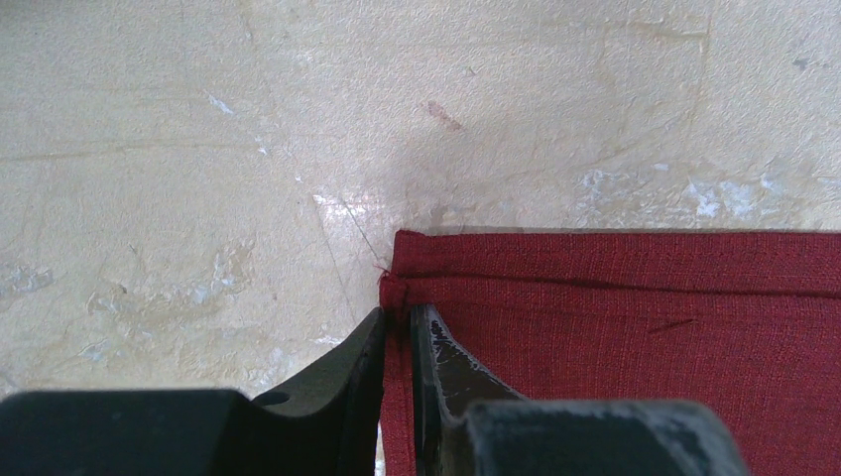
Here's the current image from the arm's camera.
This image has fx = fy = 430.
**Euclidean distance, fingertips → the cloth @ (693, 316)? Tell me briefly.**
The straight-line distance between the gripper tips and the cloth @ (693, 316) is 9.8 centimetres.

